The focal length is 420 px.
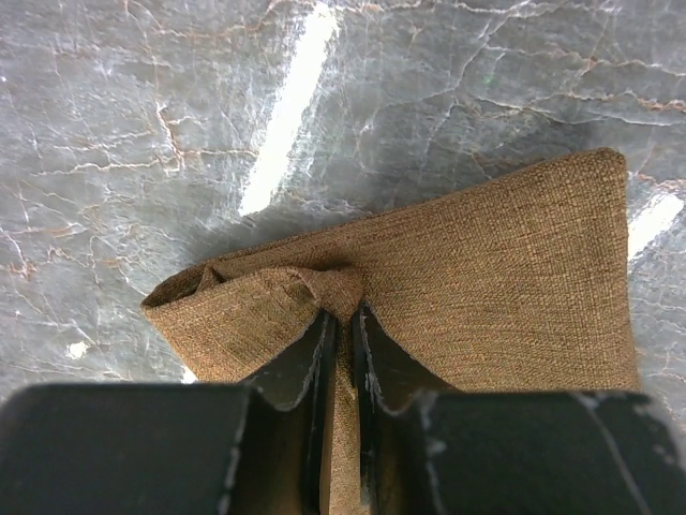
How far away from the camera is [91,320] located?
178 mm

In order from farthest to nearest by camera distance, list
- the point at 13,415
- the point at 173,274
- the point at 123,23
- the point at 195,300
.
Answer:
the point at 173,274 → the point at 195,300 → the point at 123,23 → the point at 13,415

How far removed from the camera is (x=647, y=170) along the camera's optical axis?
0.121 meters

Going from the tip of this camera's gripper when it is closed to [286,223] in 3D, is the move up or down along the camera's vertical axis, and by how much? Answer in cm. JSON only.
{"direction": "up", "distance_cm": 3.1}

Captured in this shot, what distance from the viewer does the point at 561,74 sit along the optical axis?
11.1 cm

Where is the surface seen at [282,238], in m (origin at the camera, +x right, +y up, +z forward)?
(-0.023, 0.007, 0.147)

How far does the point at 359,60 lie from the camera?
0.115 meters

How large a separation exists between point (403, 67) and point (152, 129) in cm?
8.0

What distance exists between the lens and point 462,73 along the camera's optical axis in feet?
0.374

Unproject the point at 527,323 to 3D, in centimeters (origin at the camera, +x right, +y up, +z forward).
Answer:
(6.0, -2.1, 14.0)

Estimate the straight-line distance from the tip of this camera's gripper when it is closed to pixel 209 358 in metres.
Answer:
0.051

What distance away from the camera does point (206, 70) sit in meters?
0.121

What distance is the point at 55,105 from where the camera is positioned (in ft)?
0.432

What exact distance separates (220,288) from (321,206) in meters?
0.042

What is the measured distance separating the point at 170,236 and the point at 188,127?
0.138 ft

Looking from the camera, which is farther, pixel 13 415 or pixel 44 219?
pixel 44 219

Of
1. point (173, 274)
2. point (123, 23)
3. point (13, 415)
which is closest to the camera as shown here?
point (13, 415)

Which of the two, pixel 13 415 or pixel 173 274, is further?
pixel 173 274

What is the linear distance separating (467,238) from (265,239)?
0.069 metres

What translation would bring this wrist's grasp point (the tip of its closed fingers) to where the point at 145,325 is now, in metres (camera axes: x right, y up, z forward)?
(-0.084, -0.009, 0.027)

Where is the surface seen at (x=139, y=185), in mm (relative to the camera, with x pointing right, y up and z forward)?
(-72, 25, 143)

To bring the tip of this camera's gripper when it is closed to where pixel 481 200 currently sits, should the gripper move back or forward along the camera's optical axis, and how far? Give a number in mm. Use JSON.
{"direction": "back", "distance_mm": 25}

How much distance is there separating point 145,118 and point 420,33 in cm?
8.7

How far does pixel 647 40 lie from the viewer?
0.346 feet

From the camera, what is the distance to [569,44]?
108mm

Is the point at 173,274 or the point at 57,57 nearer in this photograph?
the point at 57,57

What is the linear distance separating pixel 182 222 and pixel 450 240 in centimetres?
9.3
